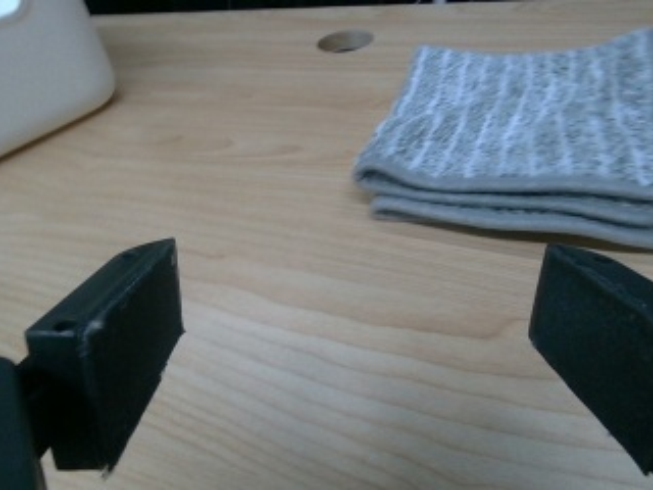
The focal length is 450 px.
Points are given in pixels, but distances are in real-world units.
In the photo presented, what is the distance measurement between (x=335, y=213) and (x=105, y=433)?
173mm

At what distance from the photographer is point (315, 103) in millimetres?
316

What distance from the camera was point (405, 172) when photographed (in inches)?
8.29

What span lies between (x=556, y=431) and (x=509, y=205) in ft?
0.310

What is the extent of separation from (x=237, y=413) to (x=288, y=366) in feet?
0.082

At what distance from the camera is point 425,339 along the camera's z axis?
0.170 metres

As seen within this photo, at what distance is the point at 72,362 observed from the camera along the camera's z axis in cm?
6.1

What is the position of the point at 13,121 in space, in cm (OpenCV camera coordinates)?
(-22.6, -8.9, 31.0)

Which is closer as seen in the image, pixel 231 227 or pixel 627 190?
pixel 627 190

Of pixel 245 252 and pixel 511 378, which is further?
pixel 245 252

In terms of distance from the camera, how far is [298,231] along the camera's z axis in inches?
8.77

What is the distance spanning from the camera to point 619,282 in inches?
3.01

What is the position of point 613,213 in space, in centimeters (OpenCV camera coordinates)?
(11.5, -1.3, 18.0)

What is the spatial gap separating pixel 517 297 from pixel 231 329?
0.382ft

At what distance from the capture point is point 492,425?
14.4 centimetres

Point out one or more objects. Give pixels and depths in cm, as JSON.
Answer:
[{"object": "towel", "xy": [541, 131], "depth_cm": 22.0}]

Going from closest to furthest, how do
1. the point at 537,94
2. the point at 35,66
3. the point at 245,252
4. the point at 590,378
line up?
the point at 590,378, the point at 245,252, the point at 537,94, the point at 35,66

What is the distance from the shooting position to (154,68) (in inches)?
15.96
